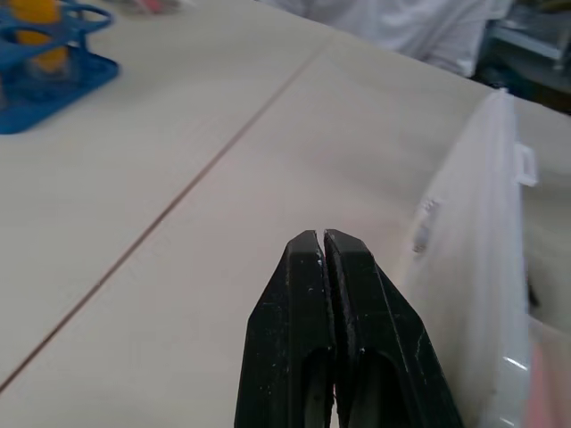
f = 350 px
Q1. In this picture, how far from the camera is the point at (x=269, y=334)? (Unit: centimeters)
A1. Roughly 6.2 centimeters.

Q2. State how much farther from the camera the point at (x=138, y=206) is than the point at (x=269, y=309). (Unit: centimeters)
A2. Roughly 13.6 centimeters.

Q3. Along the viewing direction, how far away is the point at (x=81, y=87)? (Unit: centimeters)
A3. Roughly 27.0 centimeters.

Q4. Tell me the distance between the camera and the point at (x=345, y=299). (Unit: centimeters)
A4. Roughly 6.8 centimeters.

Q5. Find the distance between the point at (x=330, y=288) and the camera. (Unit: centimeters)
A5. Roughly 7.6 centimeters.

